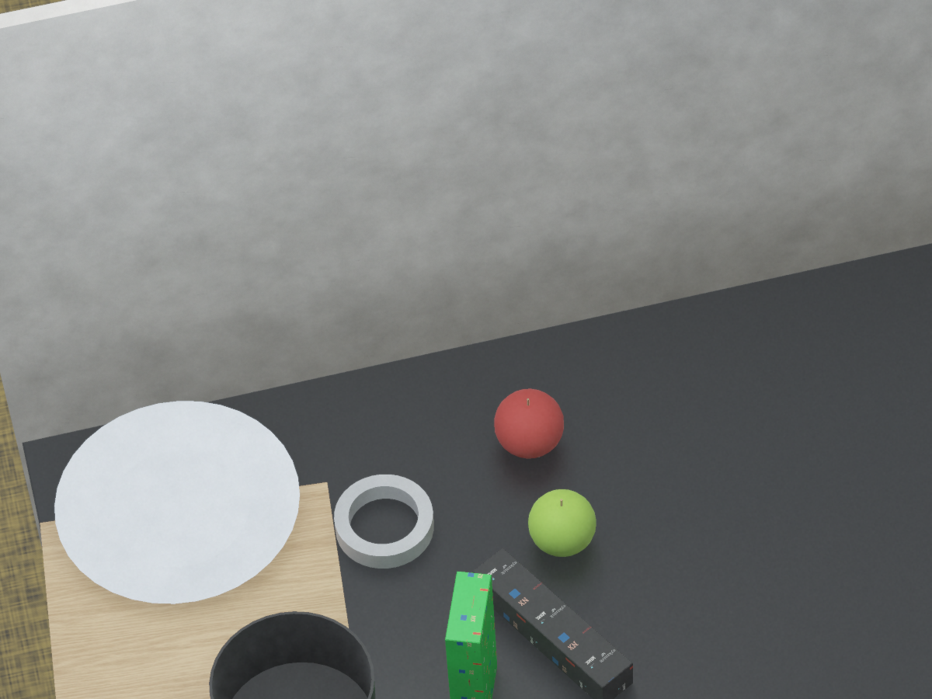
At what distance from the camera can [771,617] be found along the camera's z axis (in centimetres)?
392.7

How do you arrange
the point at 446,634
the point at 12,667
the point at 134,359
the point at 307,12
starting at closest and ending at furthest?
the point at 446,634 < the point at 307,12 < the point at 134,359 < the point at 12,667

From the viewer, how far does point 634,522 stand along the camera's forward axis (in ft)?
13.144

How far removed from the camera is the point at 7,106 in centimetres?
396.8

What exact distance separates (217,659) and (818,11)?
3.356 ft

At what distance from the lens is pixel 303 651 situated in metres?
3.894

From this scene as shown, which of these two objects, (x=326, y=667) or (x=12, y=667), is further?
(x=12, y=667)

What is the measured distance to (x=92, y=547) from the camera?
3999mm

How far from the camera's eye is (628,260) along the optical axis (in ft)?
14.587

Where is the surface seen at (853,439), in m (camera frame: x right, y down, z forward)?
(0.425, 0.099, 4.060)

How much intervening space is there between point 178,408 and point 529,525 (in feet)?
1.408

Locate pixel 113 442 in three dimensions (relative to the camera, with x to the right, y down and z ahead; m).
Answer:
(-0.389, 0.102, 4.080)

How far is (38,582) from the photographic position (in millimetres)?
5082

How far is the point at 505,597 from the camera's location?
12.817ft

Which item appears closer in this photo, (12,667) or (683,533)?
(683,533)

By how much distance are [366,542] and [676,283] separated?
703 millimetres

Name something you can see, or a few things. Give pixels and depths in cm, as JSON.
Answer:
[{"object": "box", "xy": [471, 638], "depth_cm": 371.7}]

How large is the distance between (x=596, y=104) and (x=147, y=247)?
1.762ft
